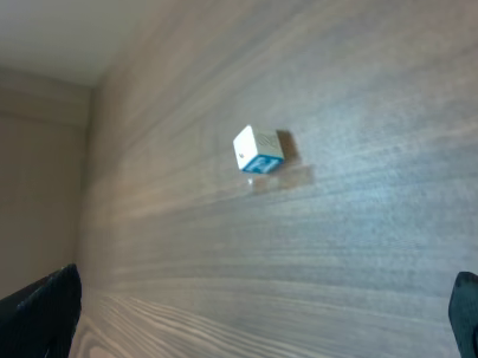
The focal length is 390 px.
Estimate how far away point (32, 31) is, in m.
0.759
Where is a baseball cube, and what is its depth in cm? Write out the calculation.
Position in the image: (258, 149)
Opposite edges: (235, 153), (279, 145)
Size in pixels = √((279 - 235)² + (153 - 145)²) = 45 px
True size ≈ 4.0 cm
Distance from the camera = focal length × true size / size in pixels = 390 × 4.0 / 45 = 34.7 cm
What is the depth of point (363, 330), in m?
0.246
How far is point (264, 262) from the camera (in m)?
0.336
